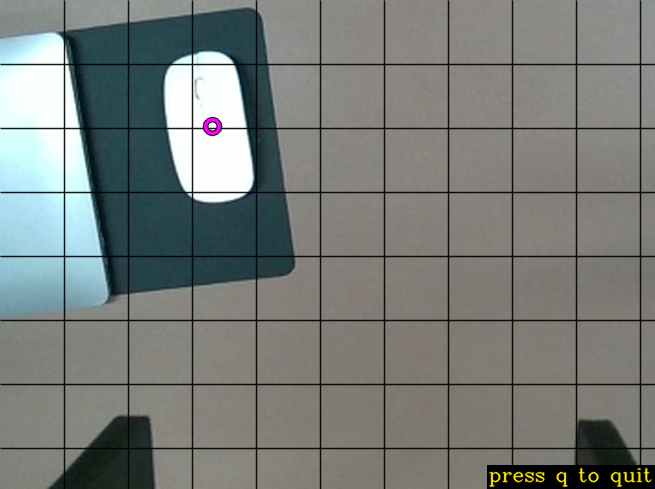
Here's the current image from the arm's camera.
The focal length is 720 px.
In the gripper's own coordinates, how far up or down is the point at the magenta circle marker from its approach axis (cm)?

The point at the magenta circle marker is 7 centimetres up.

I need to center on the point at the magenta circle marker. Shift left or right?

Going by the photo, left.

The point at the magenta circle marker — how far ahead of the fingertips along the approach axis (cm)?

38 centimetres forward.

